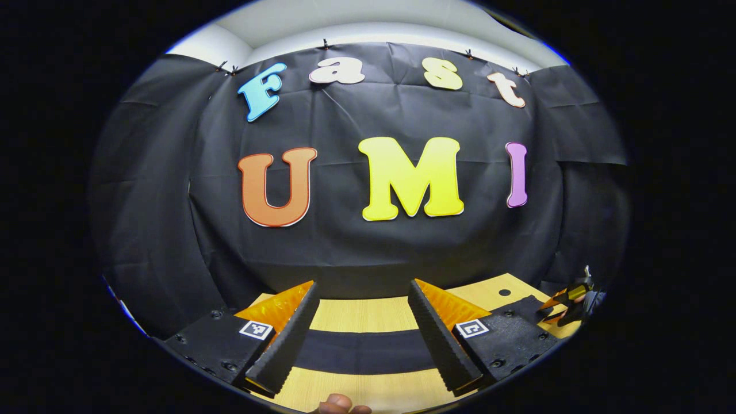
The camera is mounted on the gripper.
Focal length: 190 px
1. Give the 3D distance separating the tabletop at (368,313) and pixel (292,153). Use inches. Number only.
27
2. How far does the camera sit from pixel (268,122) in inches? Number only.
22
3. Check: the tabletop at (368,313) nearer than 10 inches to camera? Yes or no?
no
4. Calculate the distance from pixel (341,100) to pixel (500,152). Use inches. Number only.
25
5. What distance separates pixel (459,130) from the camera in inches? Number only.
21
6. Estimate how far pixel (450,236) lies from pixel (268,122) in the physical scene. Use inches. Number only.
33
